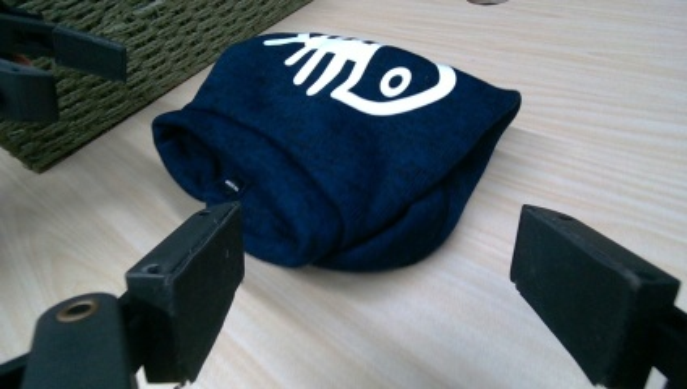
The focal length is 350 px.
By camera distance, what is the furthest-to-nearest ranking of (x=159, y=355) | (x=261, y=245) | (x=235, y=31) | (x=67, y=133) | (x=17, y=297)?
1. (x=235, y=31)
2. (x=67, y=133)
3. (x=17, y=297)
4. (x=261, y=245)
5. (x=159, y=355)

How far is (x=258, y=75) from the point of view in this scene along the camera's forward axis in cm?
25.7

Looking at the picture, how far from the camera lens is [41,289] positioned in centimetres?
22.1

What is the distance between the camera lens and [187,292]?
0.221 feet

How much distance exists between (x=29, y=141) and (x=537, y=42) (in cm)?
43.8

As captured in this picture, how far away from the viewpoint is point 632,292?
6.1cm

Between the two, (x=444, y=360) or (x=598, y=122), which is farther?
(x=598, y=122)

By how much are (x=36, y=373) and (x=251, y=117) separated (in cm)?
19.7

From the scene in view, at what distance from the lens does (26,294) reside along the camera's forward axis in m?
0.221

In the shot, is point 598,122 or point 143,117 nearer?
point 598,122

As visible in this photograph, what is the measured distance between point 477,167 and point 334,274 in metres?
0.103

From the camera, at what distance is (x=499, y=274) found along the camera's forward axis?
175mm

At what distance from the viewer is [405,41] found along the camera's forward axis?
13.54 inches

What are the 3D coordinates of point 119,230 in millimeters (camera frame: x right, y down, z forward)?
(-155, 25, 242)

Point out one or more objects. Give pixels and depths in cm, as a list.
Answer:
- basket (164,49): 34.2 cm
- garment (349,146): 19.4 cm

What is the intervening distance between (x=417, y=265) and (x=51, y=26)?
0.255 meters

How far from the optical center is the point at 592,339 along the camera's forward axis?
7.0 centimetres

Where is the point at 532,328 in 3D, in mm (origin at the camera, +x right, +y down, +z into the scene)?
(84, 60, 156)
